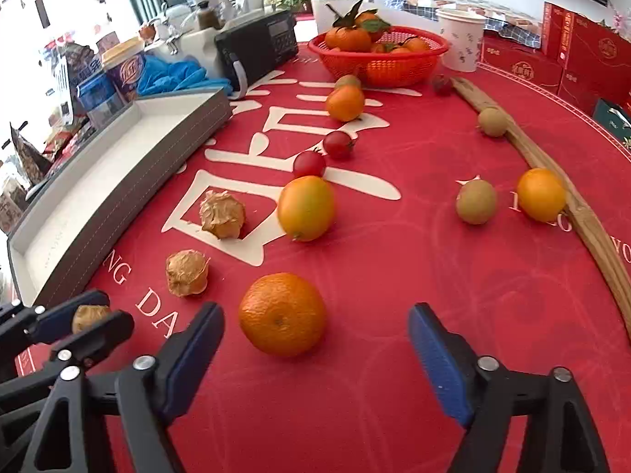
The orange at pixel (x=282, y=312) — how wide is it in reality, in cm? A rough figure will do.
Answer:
About 4 cm across.
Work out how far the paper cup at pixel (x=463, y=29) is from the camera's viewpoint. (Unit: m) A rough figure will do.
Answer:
0.26 m or so.
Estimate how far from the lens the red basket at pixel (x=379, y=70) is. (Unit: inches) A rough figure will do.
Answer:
I'd say 10 in.
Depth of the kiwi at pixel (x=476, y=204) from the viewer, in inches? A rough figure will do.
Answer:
Estimated at 6 in.
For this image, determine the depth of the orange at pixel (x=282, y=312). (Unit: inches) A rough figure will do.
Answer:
Roughly 4 in.
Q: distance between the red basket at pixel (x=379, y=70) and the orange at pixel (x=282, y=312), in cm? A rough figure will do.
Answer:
26 cm or so.
